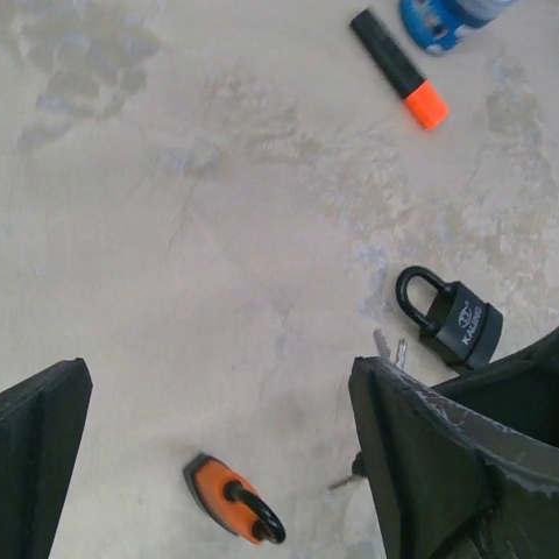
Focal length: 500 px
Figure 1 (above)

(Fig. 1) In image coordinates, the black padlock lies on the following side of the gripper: right.
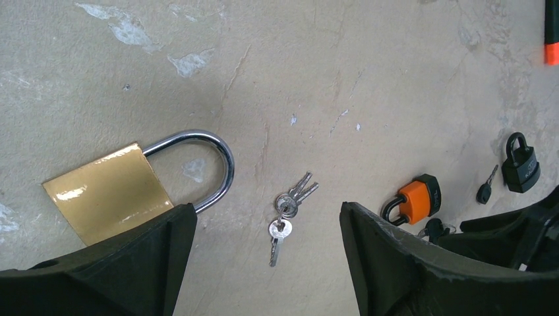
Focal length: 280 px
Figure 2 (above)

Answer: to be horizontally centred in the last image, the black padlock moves left.
